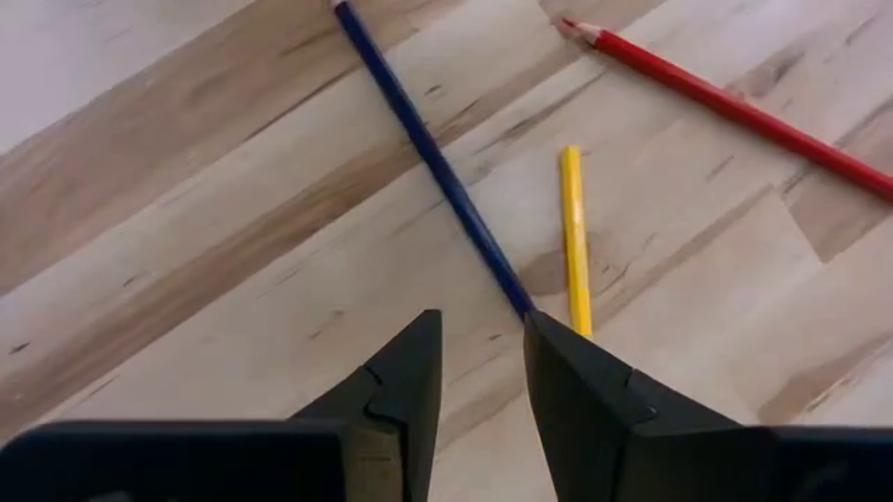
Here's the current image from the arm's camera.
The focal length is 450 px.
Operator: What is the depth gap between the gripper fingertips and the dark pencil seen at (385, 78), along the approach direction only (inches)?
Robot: 3.7 in
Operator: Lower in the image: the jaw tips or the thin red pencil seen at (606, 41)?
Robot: the jaw tips
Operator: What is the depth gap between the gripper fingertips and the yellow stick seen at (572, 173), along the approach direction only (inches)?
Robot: 3.4 in
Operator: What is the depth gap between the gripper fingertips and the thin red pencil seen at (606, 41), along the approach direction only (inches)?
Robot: 4.3 in
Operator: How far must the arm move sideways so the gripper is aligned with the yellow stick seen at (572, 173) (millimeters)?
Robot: 40 mm to the right
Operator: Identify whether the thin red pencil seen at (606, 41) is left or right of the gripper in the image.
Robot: right
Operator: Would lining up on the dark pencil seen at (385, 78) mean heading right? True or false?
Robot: false
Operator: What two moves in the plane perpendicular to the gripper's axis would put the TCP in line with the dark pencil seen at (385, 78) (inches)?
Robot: 1.4 in to the left; 2.4 in up
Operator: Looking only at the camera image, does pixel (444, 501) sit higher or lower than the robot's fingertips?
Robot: lower
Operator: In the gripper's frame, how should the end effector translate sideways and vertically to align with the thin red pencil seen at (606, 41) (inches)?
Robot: 2.2 in to the right; 3.0 in up
